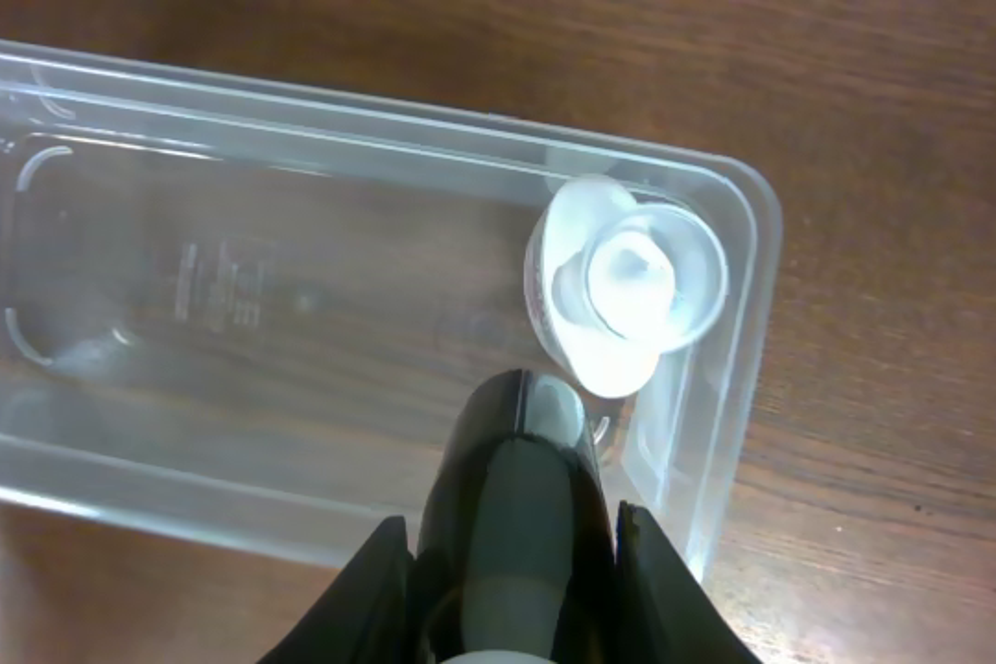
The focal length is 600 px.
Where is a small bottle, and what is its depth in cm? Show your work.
Pixel: (626, 259)
Endpoints: (547, 209), (684, 346)
Apparent size = √((684 - 547)² + (346 - 209)²) = 194 px
Real size ≈ 5.2 cm
Distance = focal length × real size / apparent size = 600 × 5.2 / 194 = 16.1 cm
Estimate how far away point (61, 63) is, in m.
0.269
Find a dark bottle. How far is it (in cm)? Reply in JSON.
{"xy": [511, 581], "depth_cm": 7.7}
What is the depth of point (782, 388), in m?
0.260
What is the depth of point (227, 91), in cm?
26.5
